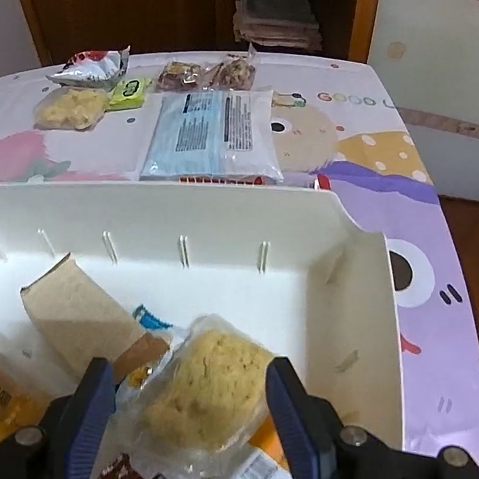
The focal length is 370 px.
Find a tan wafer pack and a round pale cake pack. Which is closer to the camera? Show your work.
Tan wafer pack: at (81, 313), depth ≈ 24.9 cm
Round pale cake pack: at (211, 391), depth ≈ 20.9 cm
Compare the depths: 20.9 < 24.9
Closer to the camera: round pale cake pack
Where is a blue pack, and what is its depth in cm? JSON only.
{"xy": [211, 135], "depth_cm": 33.8}
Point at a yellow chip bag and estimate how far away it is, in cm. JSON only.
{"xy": [69, 108], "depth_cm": 40.3}
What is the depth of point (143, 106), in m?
0.42
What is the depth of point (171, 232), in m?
0.26
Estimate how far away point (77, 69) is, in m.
0.41
